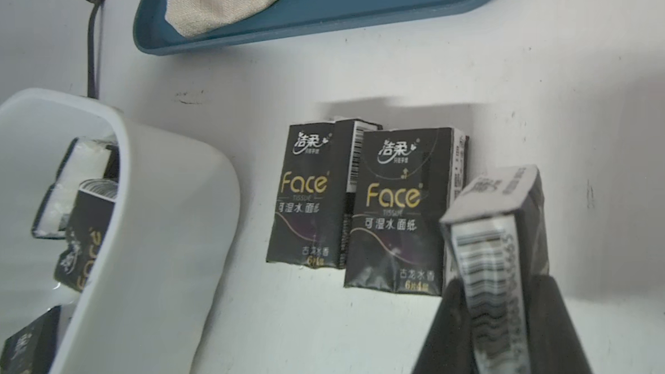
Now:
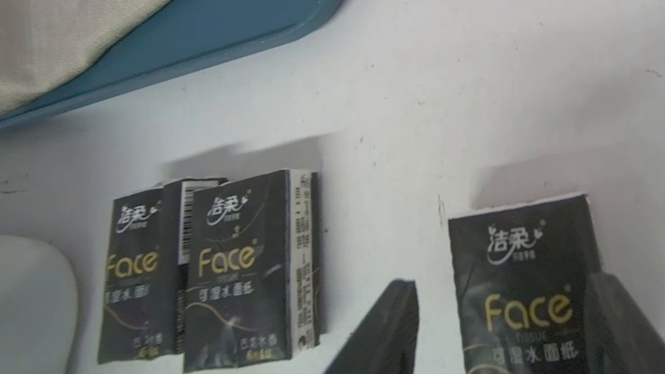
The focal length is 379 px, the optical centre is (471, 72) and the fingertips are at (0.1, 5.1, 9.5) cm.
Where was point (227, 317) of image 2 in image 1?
[389, 246]
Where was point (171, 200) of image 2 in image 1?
[342, 135]
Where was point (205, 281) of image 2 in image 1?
[371, 211]
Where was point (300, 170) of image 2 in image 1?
[460, 131]
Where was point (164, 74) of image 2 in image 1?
[337, 25]
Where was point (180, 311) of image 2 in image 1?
[344, 232]
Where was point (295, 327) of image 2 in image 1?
[448, 270]
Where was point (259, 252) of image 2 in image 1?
[424, 196]
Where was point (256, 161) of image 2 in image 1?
[408, 115]
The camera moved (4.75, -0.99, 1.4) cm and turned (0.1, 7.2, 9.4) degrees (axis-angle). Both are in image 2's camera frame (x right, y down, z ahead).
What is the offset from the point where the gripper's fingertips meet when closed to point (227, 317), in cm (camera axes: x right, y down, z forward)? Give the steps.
Match in image 1: (389, 246)
Lens distortion: small
With the camera's turn undone = (389, 246) rotated by (-0.1, -7.2, -9.4) degrees = (369, 268)
Parallax in x = 369 − 227 = 142 px
Pixels from centre = 369 − 471 = -102 px
Depth = (focal length × move right − pixels from centre × move ahead) / parallax = (379 × 4.75 − (-102) × 1.4) / 142 = (1800.25 − (-142.8)) / 142 = 1943.05 / 142 = 13.7 cm
Right of the camera ≈ -8.9 cm
Down from the camera ≈ 8.3 cm
From the fingertips = (right, down, depth) − fingertips = (-8.9, 8.3, 13.7) − (0.1, 5.1, 9.5) = (-9.0, 3.2, 4.2) cm
Would the fingertips close on that exact spot? no
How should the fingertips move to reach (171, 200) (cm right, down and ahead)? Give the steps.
Match in image 1: (342, 135)
Lens distortion: small
With the camera's turn undone = (342, 135) rotated by (-0.1, -7.2, -9.4) degrees = (299, 164)
Parallax in x = 299 − 171 = 128 px
Pixels from centre = 299 − 471 = -172 px
Depth = (focal length × move right − pixels from centre × move ahead) / parallax = (379 × 4.75 − (-172) × 1.4) / 128 = (1800.25 − (-240.8)) / 128 = 2041.05 / 128 = 15.9 cm
Right of the camera ≈ -12.7 cm
Down from the camera ≈ 5.0 cm
From the fingertips = (right, down, depth) − fingertips = (-12.7, 5.0, 15.9) − (0.1, 5.1, 9.5) = (-12.8, -0.1, 6.4) cm
Would the fingertips close on that exact spot? no
